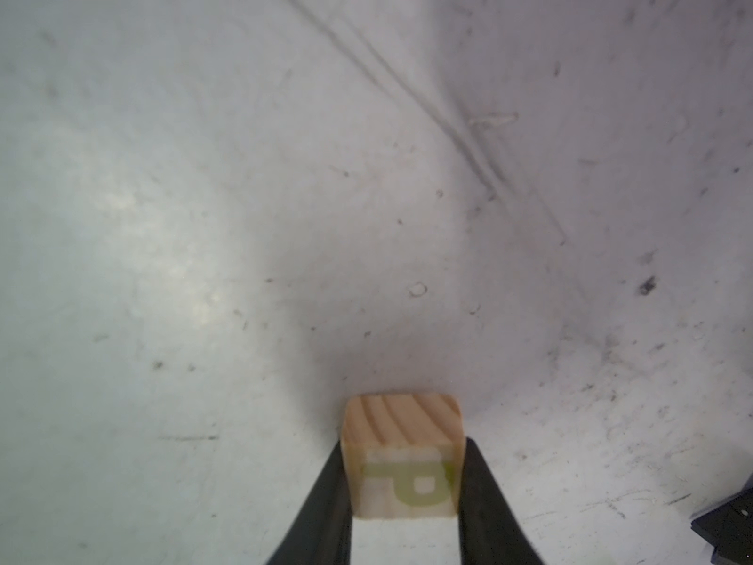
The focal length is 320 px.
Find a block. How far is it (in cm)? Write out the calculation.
Location: (403, 436)
Endpoints: (343, 457), (464, 454)
Size in pixels = √((464 - 343)² + (457 - 454)²) = 121 px
Actual size ≈ 2.9 cm
Depth = focal length · actual size / size in pixels = 320 · 2.9 / 121 = 7.7 cm
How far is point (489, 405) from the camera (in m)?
0.10
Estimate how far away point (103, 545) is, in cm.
8.9
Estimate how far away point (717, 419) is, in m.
0.15
